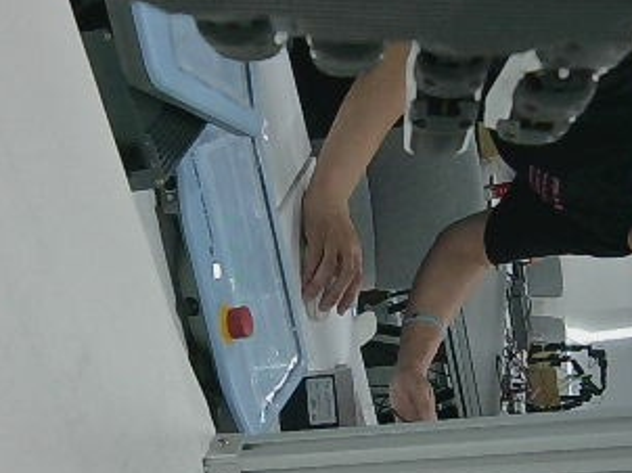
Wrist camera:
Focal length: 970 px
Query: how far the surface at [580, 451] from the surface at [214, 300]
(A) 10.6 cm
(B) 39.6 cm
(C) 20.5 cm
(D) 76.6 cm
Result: (B) 39.6 cm
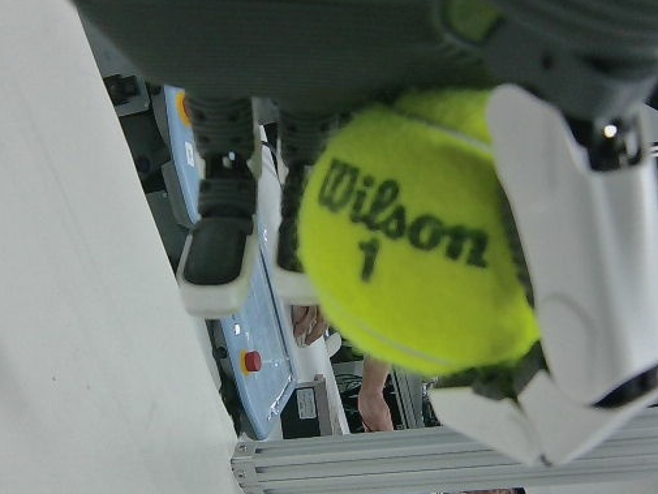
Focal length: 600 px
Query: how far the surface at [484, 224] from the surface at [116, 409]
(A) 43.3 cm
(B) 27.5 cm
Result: (A) 43.3 cm
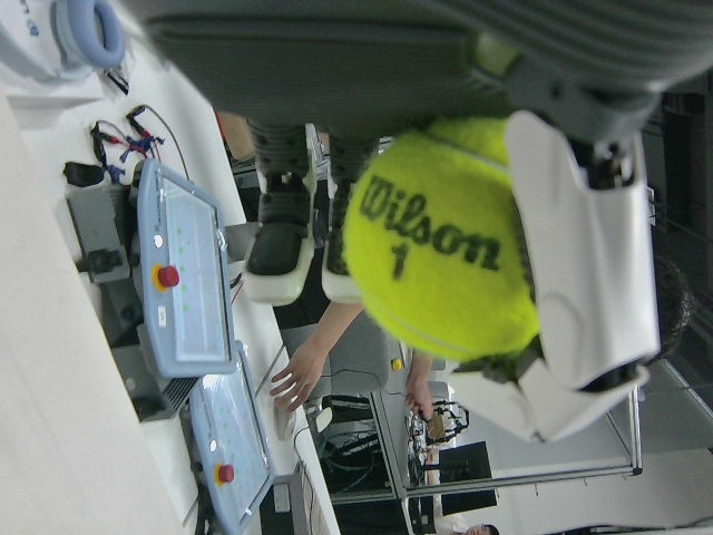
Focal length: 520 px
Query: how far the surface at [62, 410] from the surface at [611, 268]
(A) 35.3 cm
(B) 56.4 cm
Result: (B) 56.4 cm
